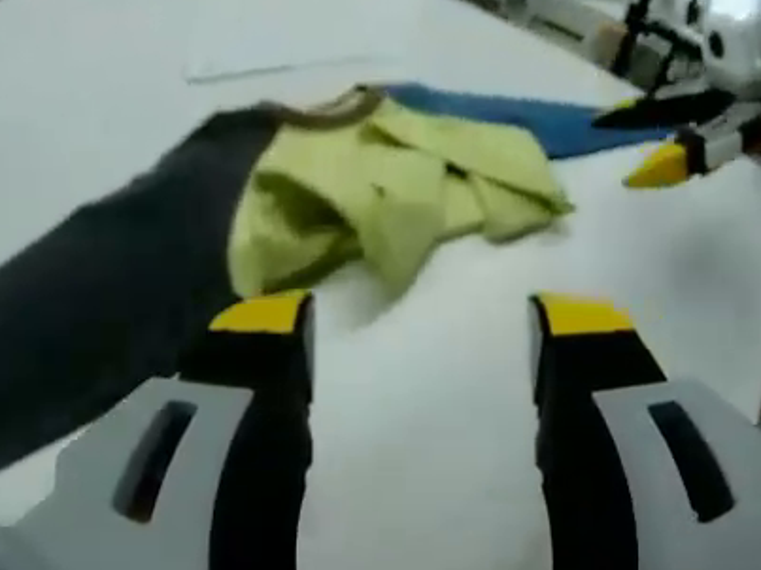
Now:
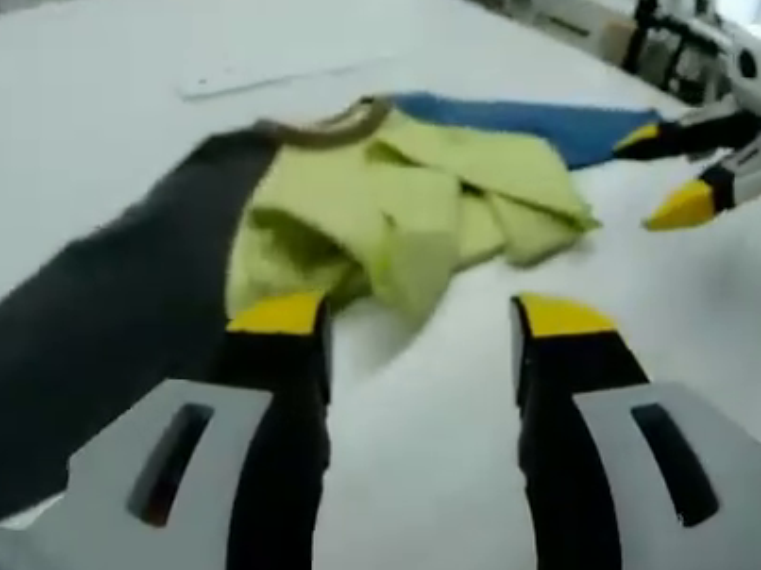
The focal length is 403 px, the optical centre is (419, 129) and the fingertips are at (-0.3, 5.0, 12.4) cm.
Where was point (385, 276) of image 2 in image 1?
[375, 243]
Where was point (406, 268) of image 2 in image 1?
[395, 237]
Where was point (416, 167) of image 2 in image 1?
[406, 149]
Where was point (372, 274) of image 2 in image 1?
[363, 241]
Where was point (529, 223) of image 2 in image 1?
[508, 204]
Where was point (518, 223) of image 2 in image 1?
[497, 203]
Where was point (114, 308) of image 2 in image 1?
[120, 266]
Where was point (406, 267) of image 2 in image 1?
[395, 236]
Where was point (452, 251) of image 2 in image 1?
[436, 225]
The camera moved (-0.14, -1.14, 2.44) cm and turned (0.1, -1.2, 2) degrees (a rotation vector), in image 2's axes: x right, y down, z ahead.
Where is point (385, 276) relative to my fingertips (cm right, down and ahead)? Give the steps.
In image 1: (375, 243)
Lens distortion: too large to triangulate
Depth ≈ 18.8 cm
Right of the camera ≈ -1.6 cm
Down from the camera ≈ 7.2 cm
Offset = (right, down, depth) - fingertips = (-1.6, 7.2, 18.8) - (-0.3, 5.0, 12.4) = (-1.3, 2.2, 6.4) cm
Would the fingertips close on that exact spot? no
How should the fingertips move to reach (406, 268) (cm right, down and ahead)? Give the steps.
In image 1: (395, 237)
Lens distortion: too large to triangulate
Depth ≈ 19.7 cm
Right of the camera ≈ -0.6 cm
Down from the camera ≈ 7.1 cm
Offset = (right, down, depth) - fingertips = (-0.6, 7.1, 19.7) - (-0.3, 5.0, 12.4) = (-0.3, 2.1, 7.3) cm
Would the fingertips close on that exact spot? no
